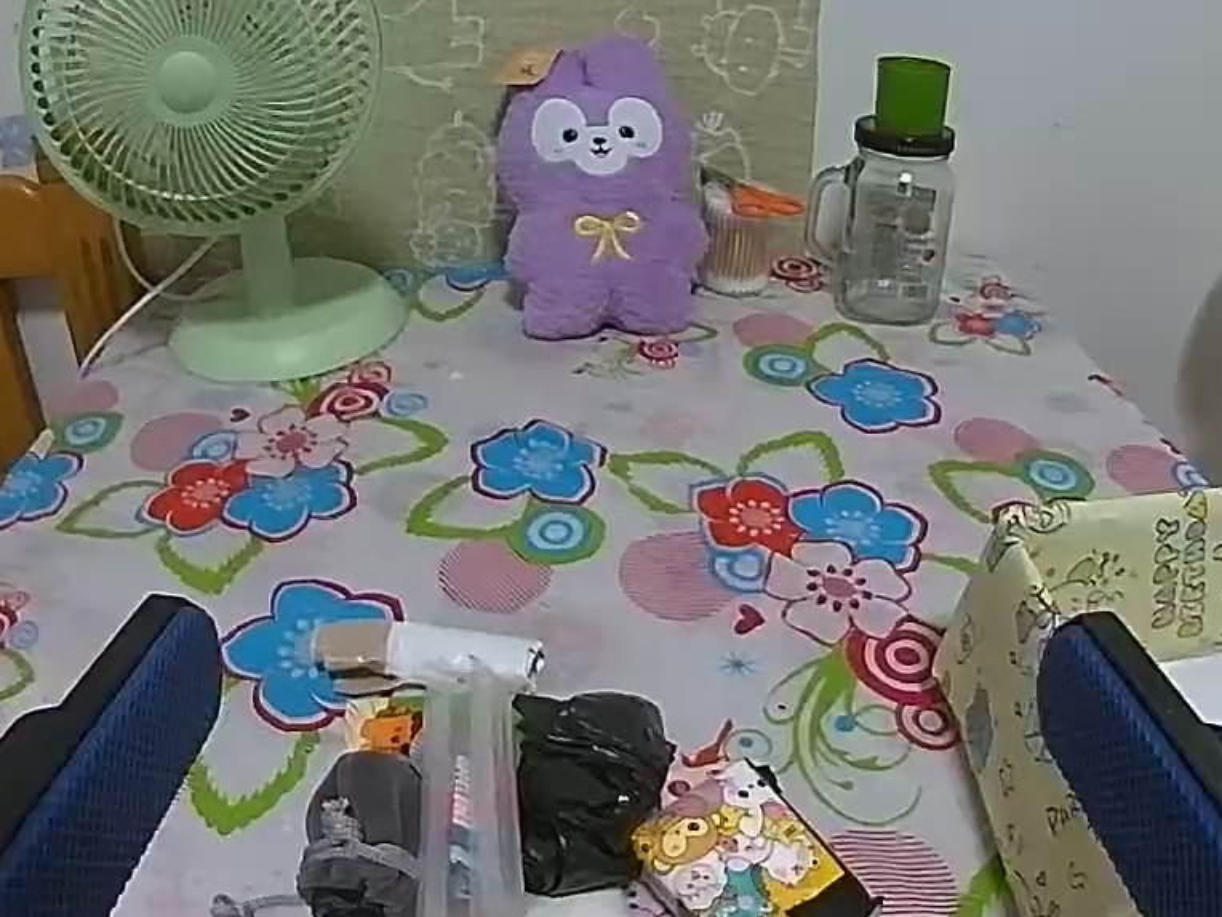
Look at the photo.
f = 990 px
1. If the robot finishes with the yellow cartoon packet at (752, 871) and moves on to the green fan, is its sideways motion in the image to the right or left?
Left.
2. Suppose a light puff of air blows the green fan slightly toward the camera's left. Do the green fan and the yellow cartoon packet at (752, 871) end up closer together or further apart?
Further apart.
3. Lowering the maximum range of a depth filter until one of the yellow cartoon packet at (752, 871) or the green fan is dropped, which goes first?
The green fan.
